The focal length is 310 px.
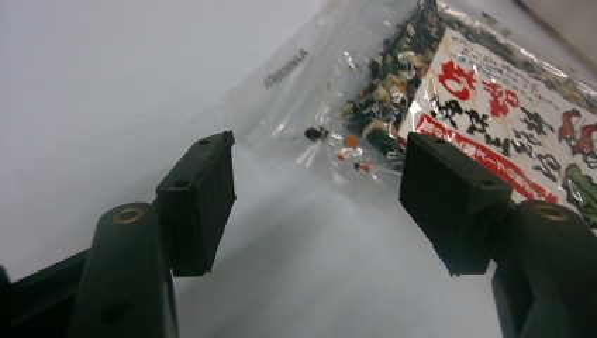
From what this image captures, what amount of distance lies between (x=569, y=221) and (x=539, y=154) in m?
0.115

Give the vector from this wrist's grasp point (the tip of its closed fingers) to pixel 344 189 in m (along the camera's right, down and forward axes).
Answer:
(0.011, 0.003, 0.029)

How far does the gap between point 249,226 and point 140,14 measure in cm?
12.6

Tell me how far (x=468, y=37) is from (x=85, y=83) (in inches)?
8.50

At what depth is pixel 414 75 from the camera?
0.538 feet

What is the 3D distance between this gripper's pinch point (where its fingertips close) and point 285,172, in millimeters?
32

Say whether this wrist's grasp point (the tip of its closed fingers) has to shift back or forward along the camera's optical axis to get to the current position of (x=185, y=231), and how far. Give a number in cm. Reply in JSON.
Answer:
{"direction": "back", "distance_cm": 3.9}

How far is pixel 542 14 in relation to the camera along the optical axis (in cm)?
24.0

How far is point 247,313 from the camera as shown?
0.112m

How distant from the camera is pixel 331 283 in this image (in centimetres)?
12.3

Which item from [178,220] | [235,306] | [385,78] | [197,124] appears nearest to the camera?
[178,220]

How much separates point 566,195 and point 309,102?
0.136m

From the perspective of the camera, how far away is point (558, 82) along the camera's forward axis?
197mm

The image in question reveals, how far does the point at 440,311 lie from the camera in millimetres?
128

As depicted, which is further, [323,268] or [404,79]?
[404,79]

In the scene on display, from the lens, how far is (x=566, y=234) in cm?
6.3

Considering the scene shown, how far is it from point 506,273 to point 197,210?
0.072 m

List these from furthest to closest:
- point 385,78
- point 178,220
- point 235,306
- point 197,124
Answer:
point 385,78
point 197,124
point 235,306
point 178,220

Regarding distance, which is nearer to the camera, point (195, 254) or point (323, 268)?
point (195, 254)

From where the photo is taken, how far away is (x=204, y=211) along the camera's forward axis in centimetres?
7.7

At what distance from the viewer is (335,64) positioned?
0.526ft

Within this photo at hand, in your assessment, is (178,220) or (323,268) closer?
(178,220)

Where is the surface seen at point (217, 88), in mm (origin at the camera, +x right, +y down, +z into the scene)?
(-39, -40, 150)

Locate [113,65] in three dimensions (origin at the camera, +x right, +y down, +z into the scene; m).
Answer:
(-0.086, -0.049, 0.142)

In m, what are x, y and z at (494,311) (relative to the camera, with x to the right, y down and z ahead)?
(0.087, 0.063, 0.133)

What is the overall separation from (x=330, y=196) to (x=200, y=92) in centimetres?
8.0

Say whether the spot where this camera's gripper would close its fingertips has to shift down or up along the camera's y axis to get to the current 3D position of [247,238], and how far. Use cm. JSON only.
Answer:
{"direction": "down", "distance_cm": 2.2}
